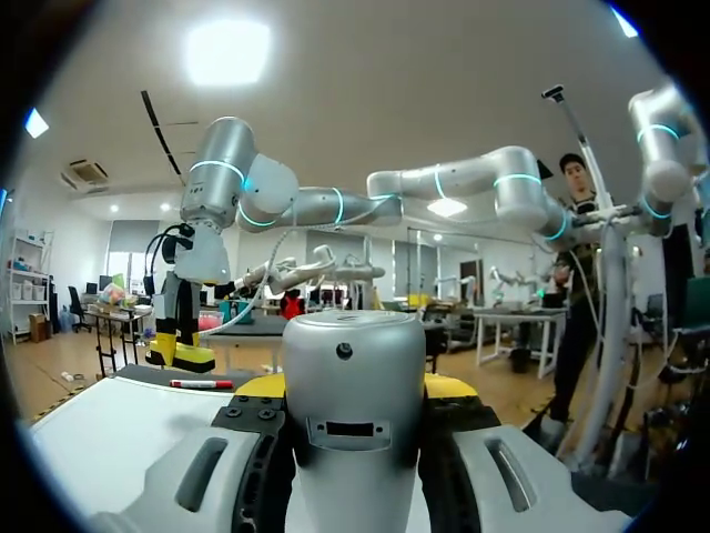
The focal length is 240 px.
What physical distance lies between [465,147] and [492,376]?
2.730 meters

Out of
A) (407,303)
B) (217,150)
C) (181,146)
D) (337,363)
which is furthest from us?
(407,303)

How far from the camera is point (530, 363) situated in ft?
8.288

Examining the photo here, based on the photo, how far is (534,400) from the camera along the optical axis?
4.853ft

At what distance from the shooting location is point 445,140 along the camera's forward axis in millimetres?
2178

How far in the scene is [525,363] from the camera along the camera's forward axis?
2.307 metres

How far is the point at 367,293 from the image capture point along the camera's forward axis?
2.224 meters

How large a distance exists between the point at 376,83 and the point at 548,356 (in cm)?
353.2

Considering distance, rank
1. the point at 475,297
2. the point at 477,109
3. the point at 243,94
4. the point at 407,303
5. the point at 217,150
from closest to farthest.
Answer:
1. the point at 217,150
2. the point at 243,94
3. the point at 477,109
4. the point at 407,303
5. the point at 475,297

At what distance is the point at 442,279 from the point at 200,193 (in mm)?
5139

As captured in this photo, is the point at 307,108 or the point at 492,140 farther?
the point at 492,140

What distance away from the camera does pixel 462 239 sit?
5.029 meters

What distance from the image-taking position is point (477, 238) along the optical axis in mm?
4889

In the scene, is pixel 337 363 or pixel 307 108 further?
pixel 307 108

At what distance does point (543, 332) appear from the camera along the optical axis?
2.633 metres

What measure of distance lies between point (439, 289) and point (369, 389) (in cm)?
530.7

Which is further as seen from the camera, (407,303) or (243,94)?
(407,303)

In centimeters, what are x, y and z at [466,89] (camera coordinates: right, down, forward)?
(89.7, -157.2, 137.3)

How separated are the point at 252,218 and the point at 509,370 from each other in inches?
127.55

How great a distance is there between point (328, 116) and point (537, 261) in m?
4.294

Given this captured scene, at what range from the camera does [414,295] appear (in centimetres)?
478.1

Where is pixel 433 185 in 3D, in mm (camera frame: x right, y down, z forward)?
(187, -228, 554)

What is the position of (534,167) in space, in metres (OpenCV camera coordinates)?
(0.394, -0.244, 0.383)
